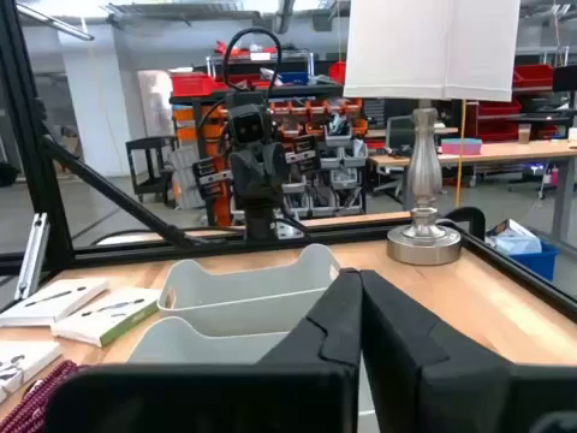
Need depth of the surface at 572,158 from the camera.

around 2.278 m

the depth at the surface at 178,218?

around 3.031 m

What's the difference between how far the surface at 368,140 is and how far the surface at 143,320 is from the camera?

around 2.404 m

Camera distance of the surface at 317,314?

around 0.077 m

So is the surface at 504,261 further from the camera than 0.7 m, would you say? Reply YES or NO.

NO

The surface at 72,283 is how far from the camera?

around 0.634 m

